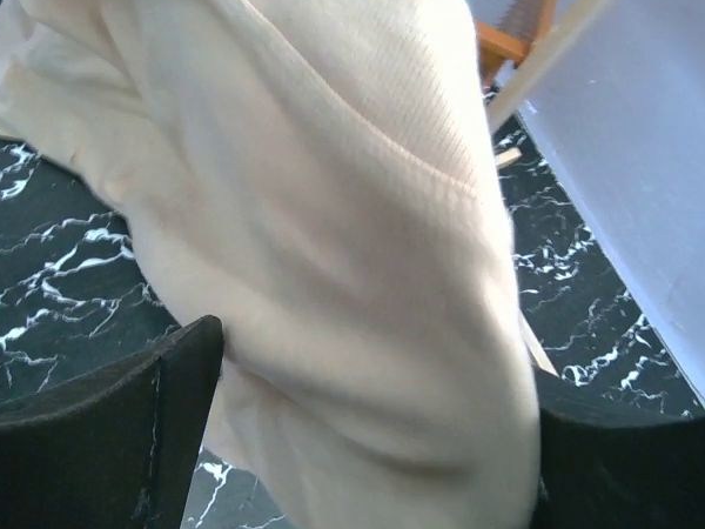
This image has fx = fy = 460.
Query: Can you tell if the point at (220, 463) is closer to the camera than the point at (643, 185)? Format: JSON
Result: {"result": true}
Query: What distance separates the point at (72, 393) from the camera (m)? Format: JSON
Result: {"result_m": 0.087}
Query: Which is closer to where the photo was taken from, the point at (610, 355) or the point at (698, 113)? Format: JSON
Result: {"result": "point at (698, 113)"}
